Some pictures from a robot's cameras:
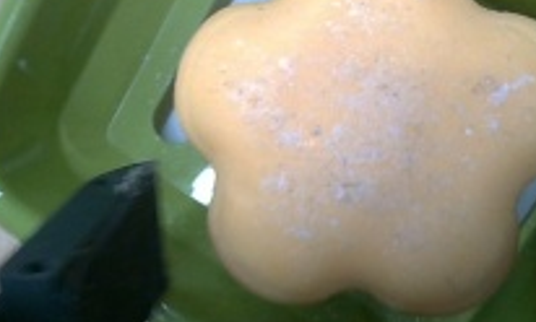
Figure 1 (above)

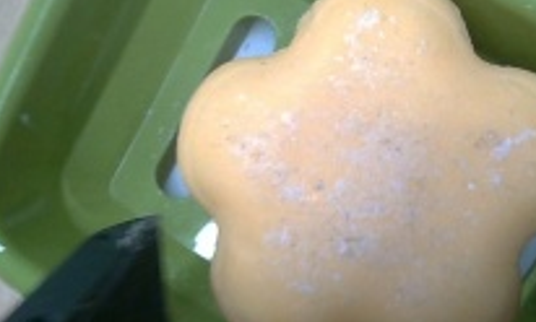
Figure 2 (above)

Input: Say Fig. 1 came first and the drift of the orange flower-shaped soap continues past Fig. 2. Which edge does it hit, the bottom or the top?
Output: the bottom
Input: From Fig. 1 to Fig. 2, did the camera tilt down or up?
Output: up
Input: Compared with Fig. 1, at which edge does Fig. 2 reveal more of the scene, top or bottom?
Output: top
